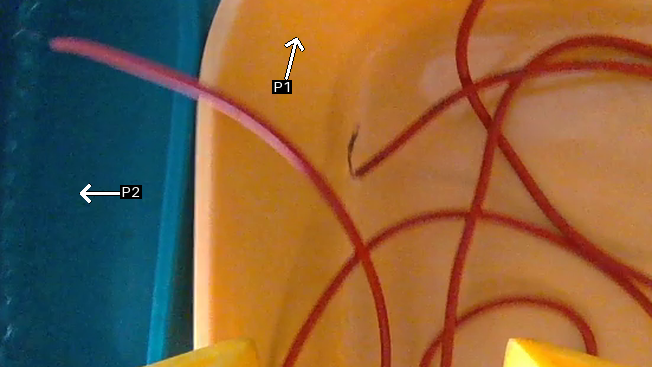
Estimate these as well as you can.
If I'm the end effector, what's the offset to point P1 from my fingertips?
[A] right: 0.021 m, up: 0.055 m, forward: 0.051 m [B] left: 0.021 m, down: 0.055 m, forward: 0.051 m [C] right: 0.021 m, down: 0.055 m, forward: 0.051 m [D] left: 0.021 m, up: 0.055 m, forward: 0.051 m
[D]
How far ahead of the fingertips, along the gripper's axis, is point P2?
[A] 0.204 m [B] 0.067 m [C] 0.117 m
[C]
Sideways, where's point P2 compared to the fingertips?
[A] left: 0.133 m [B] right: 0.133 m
[A]
